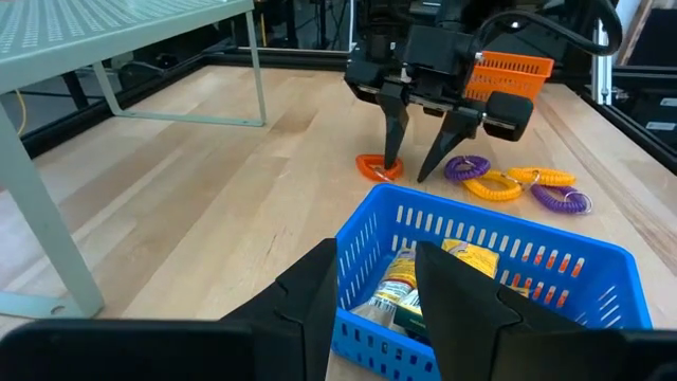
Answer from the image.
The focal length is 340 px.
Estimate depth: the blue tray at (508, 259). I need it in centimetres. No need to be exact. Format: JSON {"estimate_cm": 24}
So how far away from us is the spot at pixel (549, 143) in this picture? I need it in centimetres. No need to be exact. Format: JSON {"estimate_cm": 43}
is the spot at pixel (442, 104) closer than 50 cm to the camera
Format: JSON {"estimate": true}
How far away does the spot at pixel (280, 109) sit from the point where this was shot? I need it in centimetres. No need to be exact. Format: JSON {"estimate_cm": 56}
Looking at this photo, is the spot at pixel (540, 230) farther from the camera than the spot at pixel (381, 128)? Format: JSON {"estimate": false}
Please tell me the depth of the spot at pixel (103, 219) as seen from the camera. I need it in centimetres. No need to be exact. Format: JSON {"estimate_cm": 33}
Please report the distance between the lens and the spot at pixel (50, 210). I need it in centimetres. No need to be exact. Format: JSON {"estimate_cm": 20}
